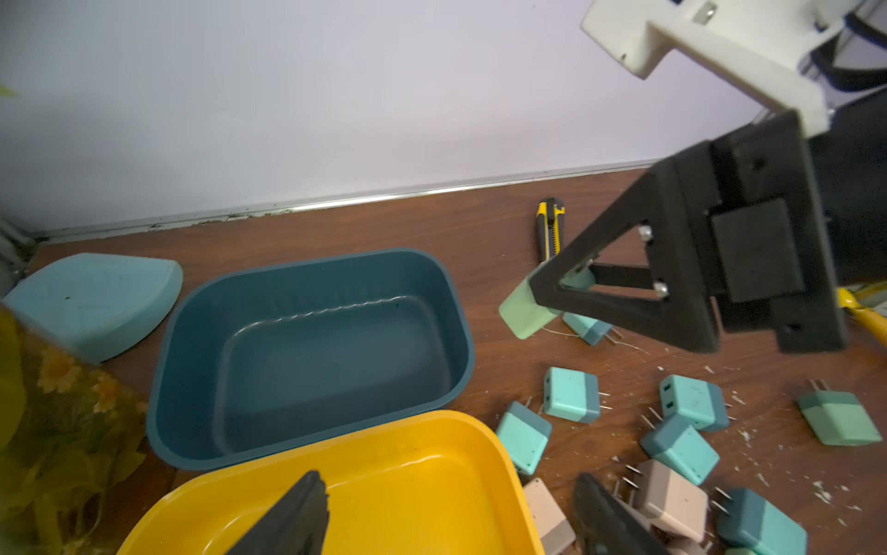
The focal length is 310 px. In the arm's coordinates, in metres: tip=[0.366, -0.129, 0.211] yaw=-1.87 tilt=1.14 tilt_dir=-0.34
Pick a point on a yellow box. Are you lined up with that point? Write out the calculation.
Yellow box: at (420, 477)
Going straight down, the gripper lands at: (422, 532)
Gap right in the picture ≈ -0.003 m
Gap up in the picture ≈ 0.037 m
Picture right, in the arm's axes = (cos(yaw), sin(yaw)) = (cos(-1.87), sin(-1.87)) = (-0.295, -0.956)
Picture up, in the arm's axes = (-sin(yaw), cos(yaw)) = (0.956, -0.295)
Move = gap right · picture right + gap up · picture up = -0.003 · (-0.295, -0.956) + 0.037 · (0.956, -0.295) = (0.036, -0.008) m
Goal = tip + move = (0.366, -0.129) + (0.036, -0.008) = (0.402, -0.137) m
Length of the move = √(0.036² + (-0.008)²) = 0.037 m
Lined up (within 0.02 m)? 0.037 ≥ 0.02, so no
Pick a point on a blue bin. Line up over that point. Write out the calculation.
Blue bin: at (312, 351)
Going straight down, the gripper lands at: (422, 532)
Gap right in the picture ≈ -0.119 m
Gap up in the picture ≈ 0.143 m
Picture right, in the arm's axes = (cos(yaw), sin(yaw)) = (cos(-1.87), sin(-1.87)) = (-0.295, -0.956)
Picture up, in the arm's axes = (-sin(yaw), cos(yaw)) = (0.956, -0.295)
Move = gap right · picture right + gap up · picture up = -0.119 · (-0.295, -0.956) + 0.143 · (0.956, -0.295) = (0.172, 0.072) m
Goal = tip + move = (0.366, -0.129) + (0.172, 0.072) = (0.538, -0.057) m
Length of the move = √(0.172² + 0.072²) = 0.186 m
Lined up before moving (within 0.02 m)? 0.186 ≥ 0.02, so no
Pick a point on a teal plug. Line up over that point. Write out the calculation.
Teal plug: at (525, 430)
Going straight down, the gripper lands at: (422, 532)
Gap right in the picture ≈ 0.085 m
Gap up in the picture ≈ 0.067 m
Picture right, in the arm's axes = (cos(yaw), sin(yaw)) = (cos(-1.87), sin(-1.87)) = (-0.295, -0.956)
Picture up, in the arm's axes = (-sin(yaw), cos(yaw)) = (0.956, -0.295)
Move = gap right · picture right + gap up · picture up = 0.085 · (-0.295, -0.956) + 0.067 · (0.956, -0.295) = (0.039, -0.101) m
Goal = tip + move = (0.366, -0.129) + (0.039, -0.101) = (0.405, -0.230) m
Length of the move = √(0.039² + (-0.101)²) = 0.108 m
Lined up before moving (within 0.02 m)? 0.108 ≥ 0.02, so no
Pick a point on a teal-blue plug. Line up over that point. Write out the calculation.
Teal-blue plug: at (672, 444)
Going straight down, the gripper lands at: (422, 532)
Gap right in the picture ≈ 0.217 m
Gap up in the picture ≈ 0.059 m
Picture right, in the arm's axes = (cos(yaw), sin(yaw)) = (cos(-1.87), sin(-1.87)) = (-0.295, -0.956)
Picture up, in the arm's axes = (-sin(yaw), cos(yaw)) = (0.956, -0.295)
Move = gap right · picture right + gap up · picture up = 0.217 · (-0.295, -0.956) + 0.059 · (0.956, -0.295) = (-0.008, -0.225) m
Goal = tip + move = (0.366, -0.129) + (-0.008, -0.225) = (0.358, -0.354) m
Length of the move = √((-0.008)² + (-0.225)²) = 0.225 m
Lined up before moving (within 0.02 m)? 0.225 ≥ 0.02, so no
